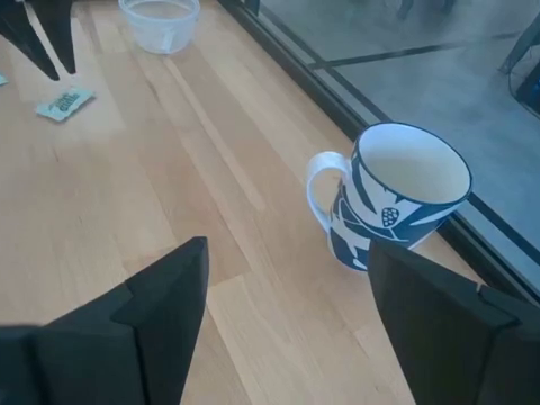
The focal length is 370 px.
- To centre the blue-and-white mug in view, should the wrist camera pan right or left?
- right
- To find the blue-and-white mug in a copy of this photo rotated 180 degrees, should you look on the right or left?
- left
